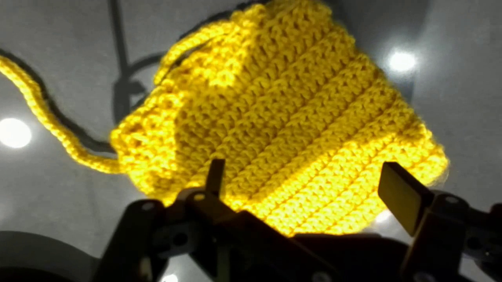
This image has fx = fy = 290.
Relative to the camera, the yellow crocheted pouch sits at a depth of 18.8 cm.
